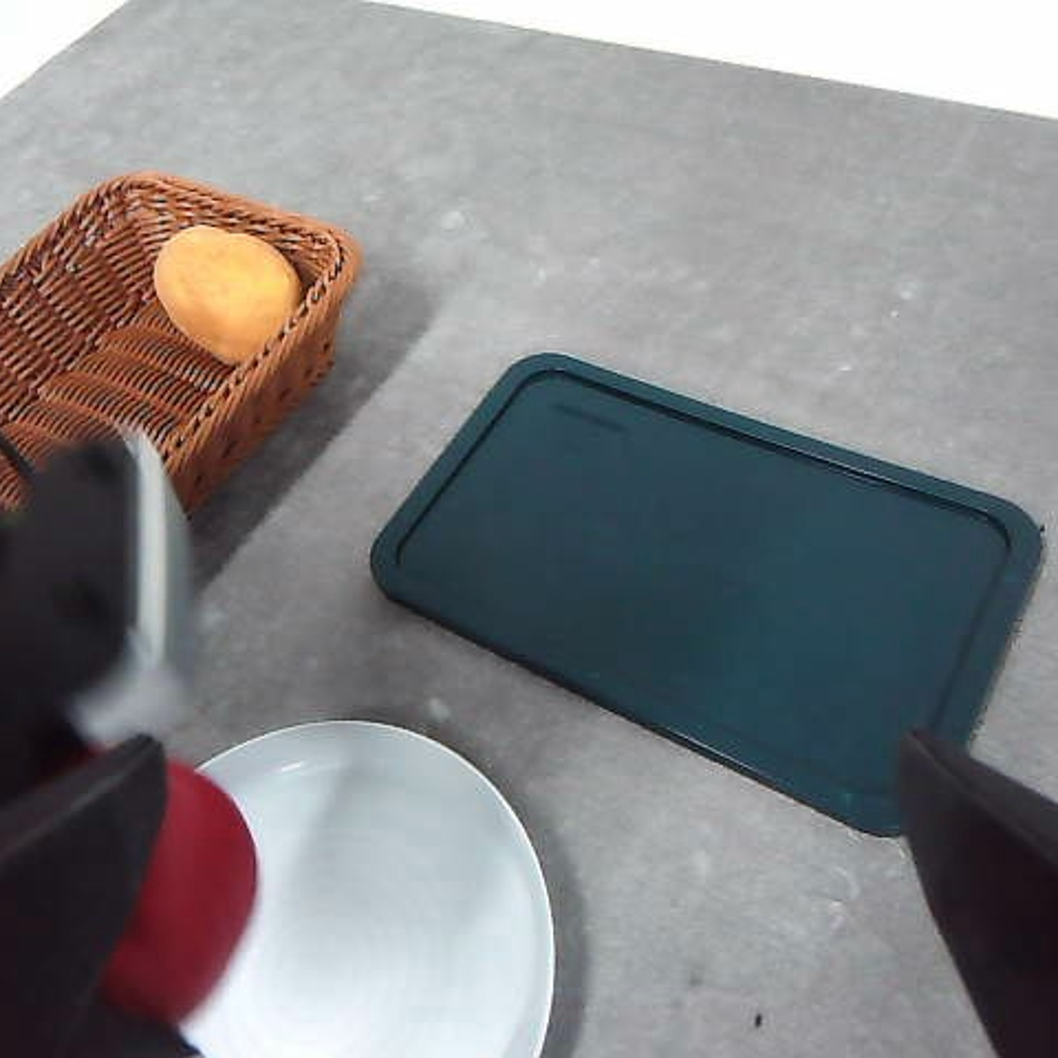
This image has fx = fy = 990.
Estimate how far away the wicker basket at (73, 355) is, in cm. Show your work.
Real size ≈ 14.5 cm
Edge pixels: (112, 422), (192, 181)
Size in pixels = √((192 − 112)² + (422 − 181)²) = 254 px
Depth = focal length × real size / size in pixels = 990 × 14.5 / 254 = 56.5 cm
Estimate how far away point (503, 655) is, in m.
0.437
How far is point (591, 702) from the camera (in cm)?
42.0
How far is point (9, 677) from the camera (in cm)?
17.9
